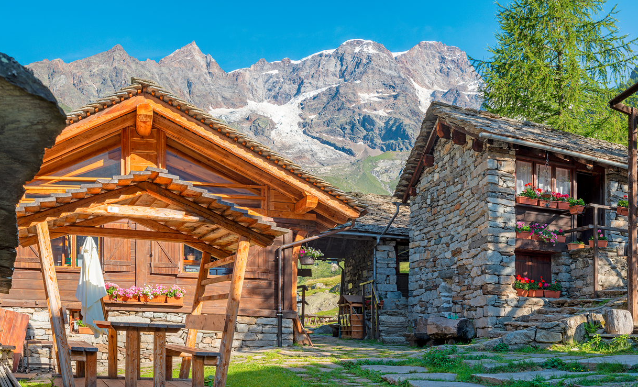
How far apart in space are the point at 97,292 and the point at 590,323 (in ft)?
27.0

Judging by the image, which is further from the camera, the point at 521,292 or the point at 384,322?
the point at 384,322

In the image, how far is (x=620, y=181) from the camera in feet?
48.3

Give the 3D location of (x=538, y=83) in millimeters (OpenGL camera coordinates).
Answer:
(8501, 4256, -21385)

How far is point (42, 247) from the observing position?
614cm

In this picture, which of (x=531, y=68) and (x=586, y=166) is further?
(x=531, y=68)

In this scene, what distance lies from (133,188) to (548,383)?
494 cm

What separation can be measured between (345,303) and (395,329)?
236 centimetres

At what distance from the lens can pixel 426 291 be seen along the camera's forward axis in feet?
52.5

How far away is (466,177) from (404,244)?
526cm

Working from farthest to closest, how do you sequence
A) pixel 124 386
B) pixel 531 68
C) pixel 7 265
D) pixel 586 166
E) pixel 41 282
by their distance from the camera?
pixel 531 68 > pixel 586 166 > pixel 41 282 > pixel 124 386 > pixel 7 265

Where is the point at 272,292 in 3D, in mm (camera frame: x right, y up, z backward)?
(-1069, -2255, -12557)

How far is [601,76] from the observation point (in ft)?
73.7

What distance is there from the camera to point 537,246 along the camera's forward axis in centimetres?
1324

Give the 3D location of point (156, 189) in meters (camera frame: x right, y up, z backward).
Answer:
(-1.88, 0.05, -6.36)

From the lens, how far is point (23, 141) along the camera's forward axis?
2.31 meters

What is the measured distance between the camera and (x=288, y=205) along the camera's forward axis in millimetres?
12598

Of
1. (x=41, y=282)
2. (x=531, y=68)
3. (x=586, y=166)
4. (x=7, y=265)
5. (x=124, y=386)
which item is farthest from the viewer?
(x=531, y=68)

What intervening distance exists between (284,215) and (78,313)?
15.8ft

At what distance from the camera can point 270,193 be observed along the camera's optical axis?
12.5 metres

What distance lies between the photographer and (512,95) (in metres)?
22.4

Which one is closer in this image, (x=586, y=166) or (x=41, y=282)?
(x=41, y=282)

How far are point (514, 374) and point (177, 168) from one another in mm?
8104
